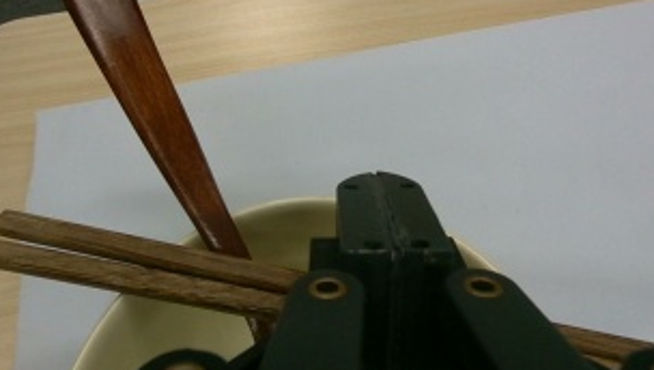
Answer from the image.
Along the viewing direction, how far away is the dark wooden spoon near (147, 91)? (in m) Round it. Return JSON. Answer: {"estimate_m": 0.12}
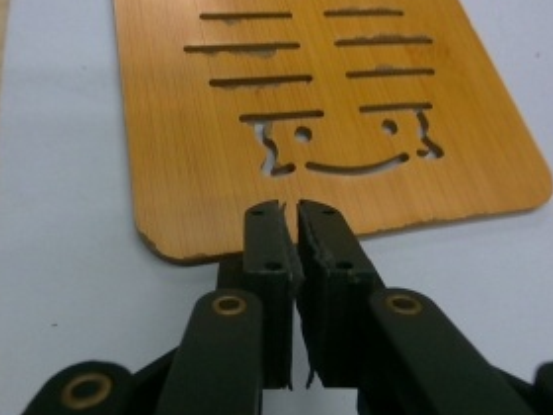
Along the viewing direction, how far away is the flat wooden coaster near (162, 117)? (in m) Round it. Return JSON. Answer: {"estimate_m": 0.13}
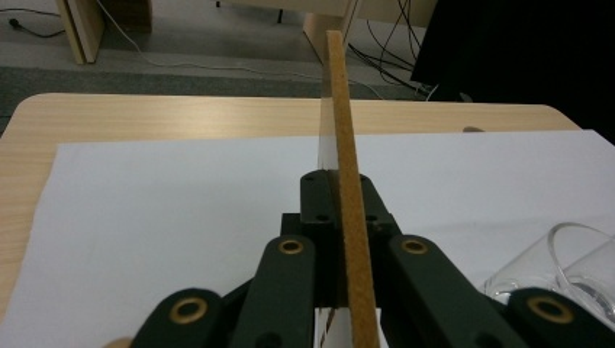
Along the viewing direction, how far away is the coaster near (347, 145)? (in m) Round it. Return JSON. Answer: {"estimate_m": 0.08}
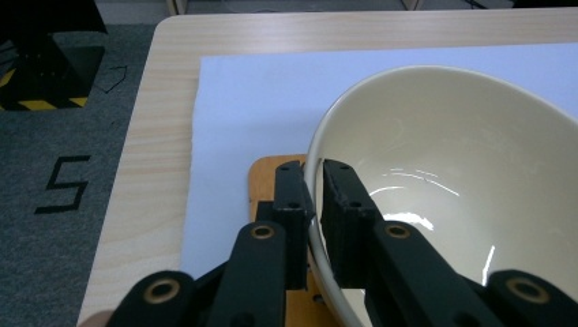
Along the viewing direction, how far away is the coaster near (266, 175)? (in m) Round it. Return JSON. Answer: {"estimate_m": 0.18}
